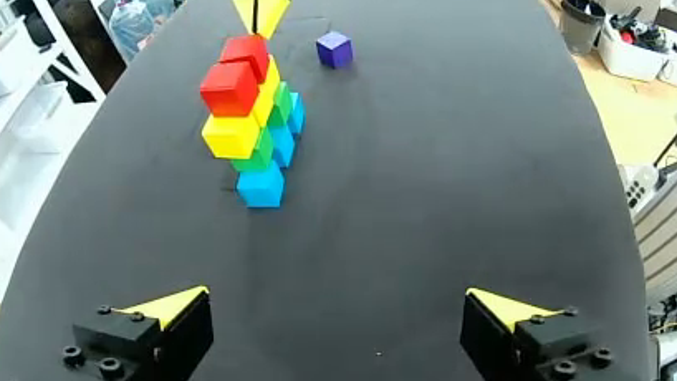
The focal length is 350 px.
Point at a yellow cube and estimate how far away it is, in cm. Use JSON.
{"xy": [232, 138], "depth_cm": 24.4}
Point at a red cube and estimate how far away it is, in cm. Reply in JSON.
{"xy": [229, 85], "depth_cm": 22.7}
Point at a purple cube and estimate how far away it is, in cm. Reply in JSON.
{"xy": [336, 47], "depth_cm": 38.7}
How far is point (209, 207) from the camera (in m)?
0.313
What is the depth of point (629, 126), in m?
1.188
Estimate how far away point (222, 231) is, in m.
0.296
